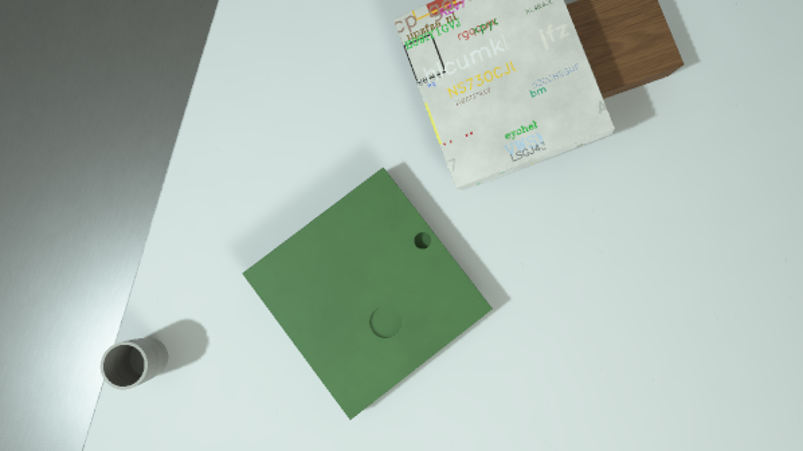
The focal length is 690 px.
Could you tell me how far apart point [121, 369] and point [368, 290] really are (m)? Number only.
0.24

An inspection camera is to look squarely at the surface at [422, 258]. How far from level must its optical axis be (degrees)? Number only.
90

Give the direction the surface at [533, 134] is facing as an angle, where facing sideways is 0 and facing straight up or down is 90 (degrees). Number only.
74

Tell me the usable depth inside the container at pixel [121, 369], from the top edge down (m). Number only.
0.06

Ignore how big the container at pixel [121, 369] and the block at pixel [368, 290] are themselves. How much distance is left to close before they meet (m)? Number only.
0.10

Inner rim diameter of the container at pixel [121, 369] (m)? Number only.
0.04

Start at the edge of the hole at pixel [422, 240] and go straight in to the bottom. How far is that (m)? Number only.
0.01

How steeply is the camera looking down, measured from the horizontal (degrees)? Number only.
86

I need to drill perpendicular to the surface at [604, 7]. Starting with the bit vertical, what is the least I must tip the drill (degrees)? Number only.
0

